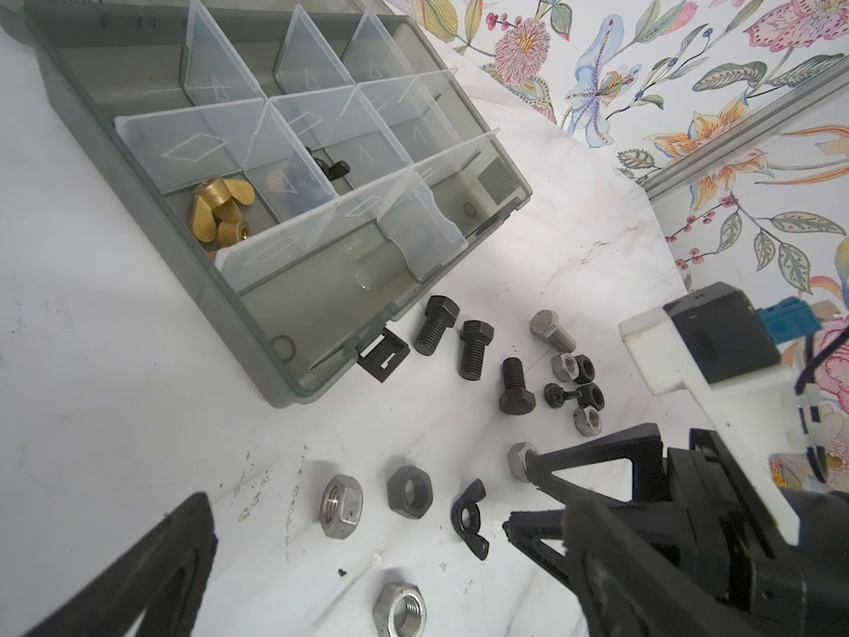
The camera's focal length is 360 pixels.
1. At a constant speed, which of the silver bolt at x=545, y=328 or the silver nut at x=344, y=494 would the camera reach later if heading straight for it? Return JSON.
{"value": "the silver bolt"}
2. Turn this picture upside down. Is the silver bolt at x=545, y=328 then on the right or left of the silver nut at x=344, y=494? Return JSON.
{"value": "left"}
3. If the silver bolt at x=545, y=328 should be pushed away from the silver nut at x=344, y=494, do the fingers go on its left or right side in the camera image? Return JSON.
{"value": "left"}
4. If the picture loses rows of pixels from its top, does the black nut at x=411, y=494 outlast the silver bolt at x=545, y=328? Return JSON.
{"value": "yes"}
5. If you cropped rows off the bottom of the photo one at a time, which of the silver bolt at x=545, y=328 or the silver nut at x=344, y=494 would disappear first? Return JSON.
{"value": "the silver nut"}
